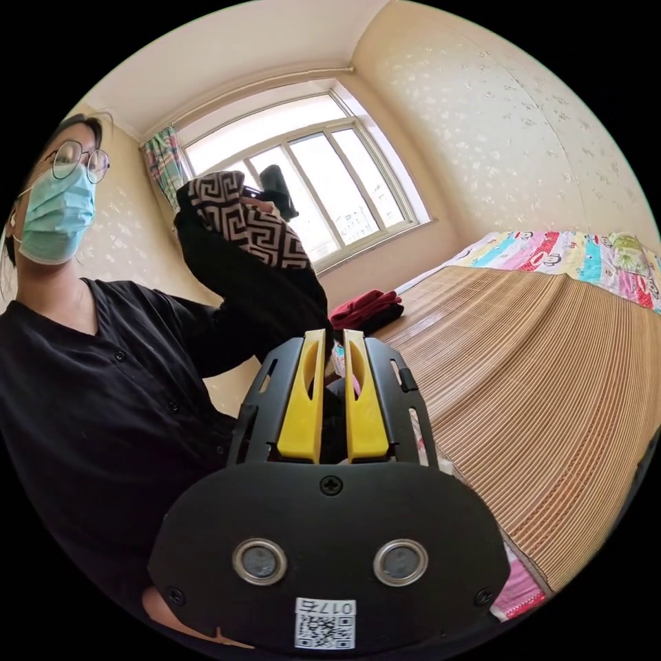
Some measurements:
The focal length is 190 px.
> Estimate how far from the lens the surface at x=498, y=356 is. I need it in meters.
About 0.354 m.
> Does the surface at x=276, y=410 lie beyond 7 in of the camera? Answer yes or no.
No.
